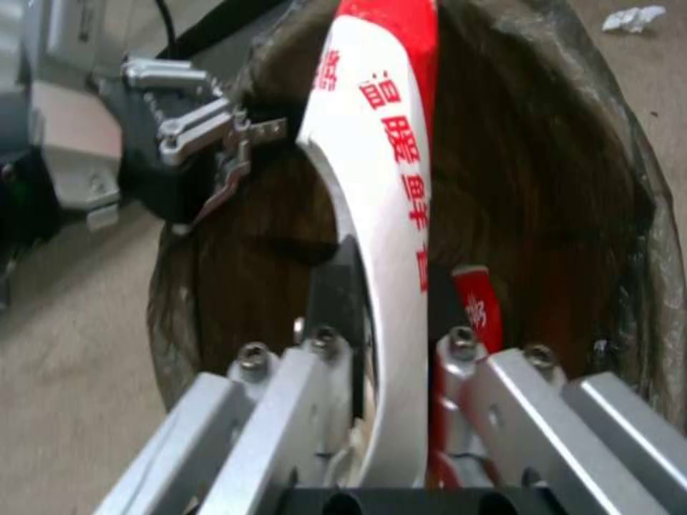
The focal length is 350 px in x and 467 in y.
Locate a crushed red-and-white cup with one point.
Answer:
(386, 179)

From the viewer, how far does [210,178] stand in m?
0.23

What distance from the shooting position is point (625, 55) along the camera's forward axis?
2.440 ft

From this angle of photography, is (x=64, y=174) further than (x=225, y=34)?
No

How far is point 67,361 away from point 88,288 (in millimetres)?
118

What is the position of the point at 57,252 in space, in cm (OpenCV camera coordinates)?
(-67.2, -0.9, 80.8)

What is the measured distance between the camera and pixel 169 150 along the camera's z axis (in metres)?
0.21

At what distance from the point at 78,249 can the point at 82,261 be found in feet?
0.12

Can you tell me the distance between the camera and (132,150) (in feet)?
0.67

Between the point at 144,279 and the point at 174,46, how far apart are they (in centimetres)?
35.2

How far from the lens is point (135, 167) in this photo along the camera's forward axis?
0.20 metres

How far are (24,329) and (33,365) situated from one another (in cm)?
8.4

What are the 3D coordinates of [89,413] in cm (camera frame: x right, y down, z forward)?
(-46.3, 21.3, 62.6)

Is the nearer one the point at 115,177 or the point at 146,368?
the point at 115,177

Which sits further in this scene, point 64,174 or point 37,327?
point 37,327

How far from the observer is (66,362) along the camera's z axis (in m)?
0.68

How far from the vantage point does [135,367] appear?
2.133ft

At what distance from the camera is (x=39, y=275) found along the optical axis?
0.79 metres
